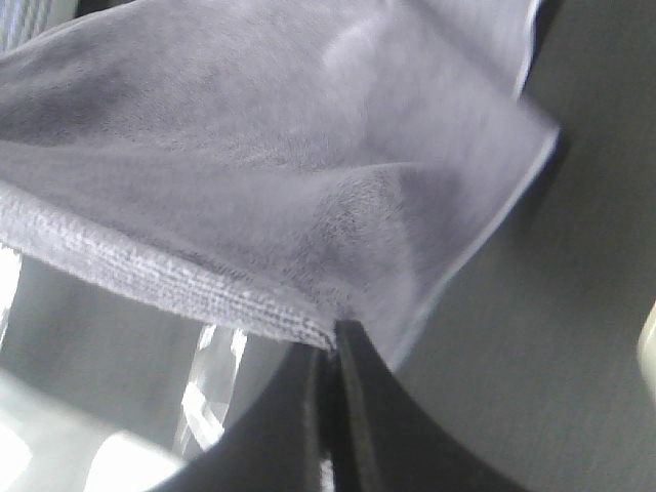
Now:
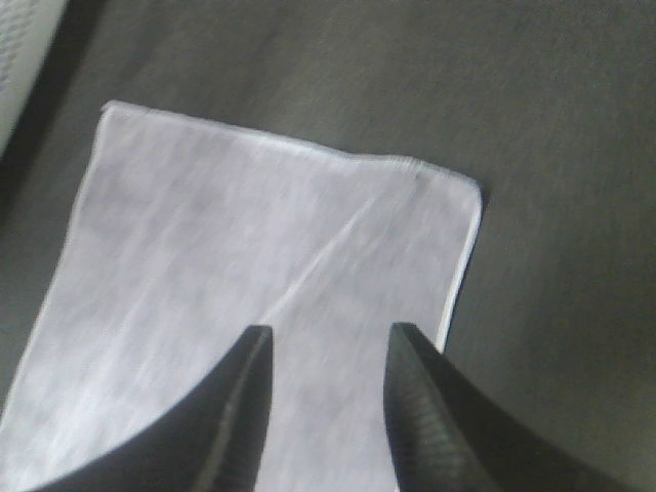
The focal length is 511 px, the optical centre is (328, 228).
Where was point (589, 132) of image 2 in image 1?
out of view
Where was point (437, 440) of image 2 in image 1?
on the gripper
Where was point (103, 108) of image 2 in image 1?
out of view
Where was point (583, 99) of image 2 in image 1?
out of view
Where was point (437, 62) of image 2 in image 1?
out of view
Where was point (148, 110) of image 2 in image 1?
out of view
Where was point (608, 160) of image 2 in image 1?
out of view
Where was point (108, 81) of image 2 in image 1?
out of view
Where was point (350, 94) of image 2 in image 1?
out of view
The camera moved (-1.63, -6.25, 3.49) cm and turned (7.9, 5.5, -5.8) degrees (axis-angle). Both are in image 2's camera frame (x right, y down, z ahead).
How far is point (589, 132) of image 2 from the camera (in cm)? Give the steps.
In image 1: out of view, so can't triangulate
Depth ~ 32.6 cm
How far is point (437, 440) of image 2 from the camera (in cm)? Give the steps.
In image 1: it moves with the camera, so can't triangulate
Depth ~ 7.9 cm
